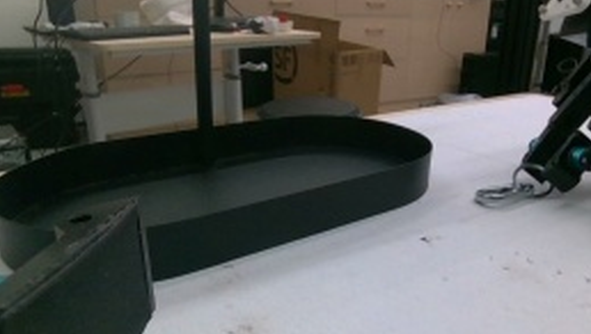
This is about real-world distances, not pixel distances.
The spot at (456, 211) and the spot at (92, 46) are 1.3 m apart.
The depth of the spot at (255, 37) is 1.6 m.
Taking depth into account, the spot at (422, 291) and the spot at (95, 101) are 1.7 m apart.
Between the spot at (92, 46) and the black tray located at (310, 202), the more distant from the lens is the spot at (92, 46).
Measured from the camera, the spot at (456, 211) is 0.3 m away.
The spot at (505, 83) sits 1.5 m from the camera.
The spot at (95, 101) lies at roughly 1.8 m from the camera.
